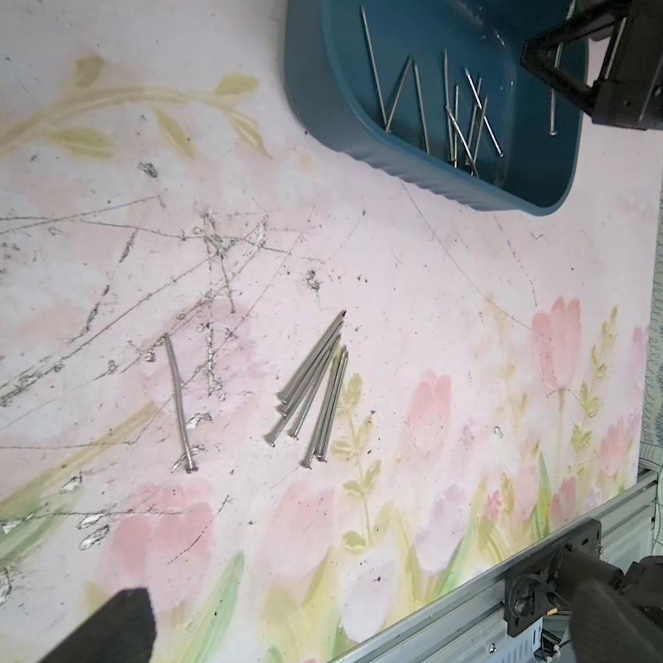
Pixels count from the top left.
tool tip to the single nail near [178, 403] along axis (m):
0.15
the single nail near [178, 403] lateral position vs fingertips (m; positive means left):
0.10
